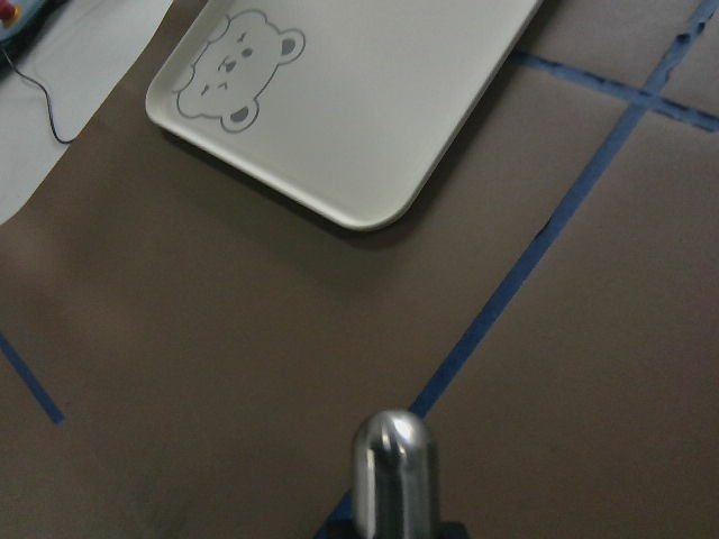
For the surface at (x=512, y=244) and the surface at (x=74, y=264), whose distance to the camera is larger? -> The surface at (x=74, y=264)
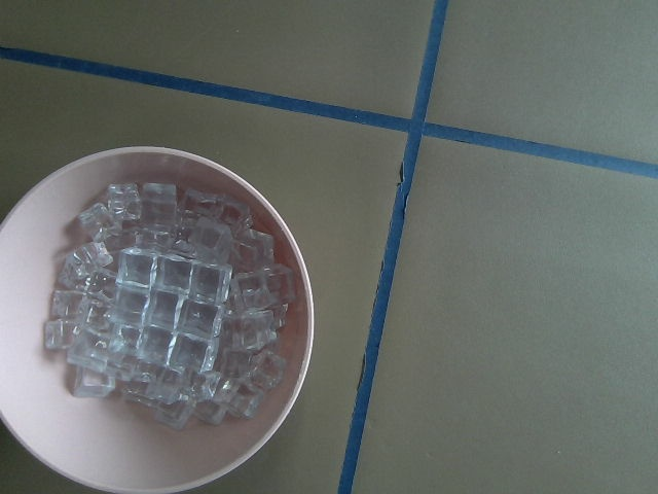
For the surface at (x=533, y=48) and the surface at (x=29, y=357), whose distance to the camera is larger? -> The surface at (x=533, y=48)
